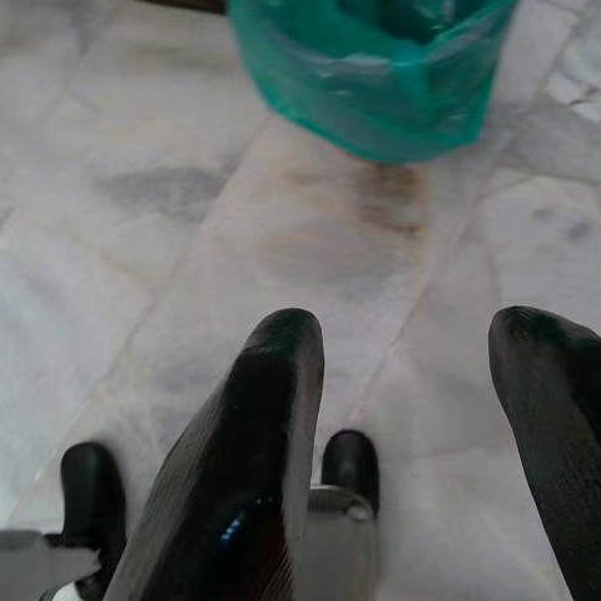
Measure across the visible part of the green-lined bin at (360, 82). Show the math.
Actual size ≈ 23.3 cm
Endpoints: (254, 82), (492, 82)
Size in pixels = 492 − 254 = 238 px
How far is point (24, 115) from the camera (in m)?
0.80
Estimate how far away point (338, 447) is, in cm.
61.8
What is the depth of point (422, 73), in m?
0.41
